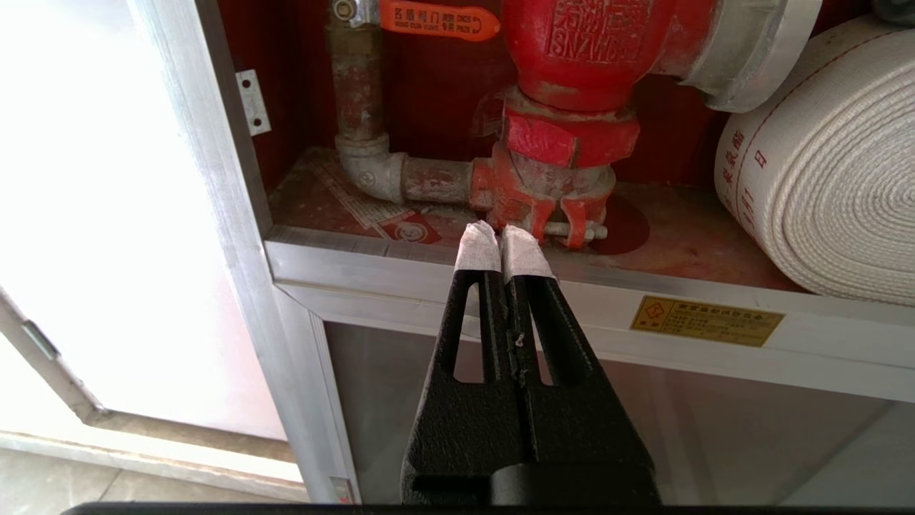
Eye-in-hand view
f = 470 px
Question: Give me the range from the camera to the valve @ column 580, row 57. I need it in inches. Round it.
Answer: 10

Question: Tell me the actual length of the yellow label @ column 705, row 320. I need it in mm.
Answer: 92

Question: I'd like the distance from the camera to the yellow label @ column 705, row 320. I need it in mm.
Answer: 319

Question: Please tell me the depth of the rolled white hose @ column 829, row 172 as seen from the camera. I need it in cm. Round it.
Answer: 28

